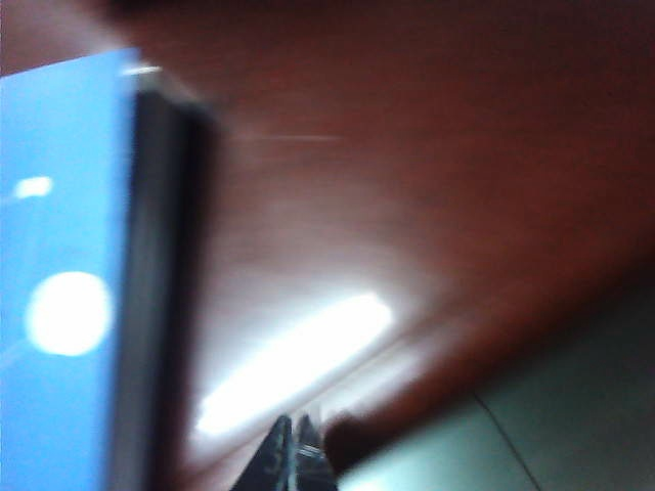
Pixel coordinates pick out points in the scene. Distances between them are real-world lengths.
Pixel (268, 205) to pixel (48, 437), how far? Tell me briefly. Roughly 8.7 cm in a straight line.
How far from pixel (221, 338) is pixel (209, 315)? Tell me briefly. Somewhere around 0.8 cm.
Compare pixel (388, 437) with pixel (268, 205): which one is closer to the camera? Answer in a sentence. It looks like pixel (388, 437) is nearer.
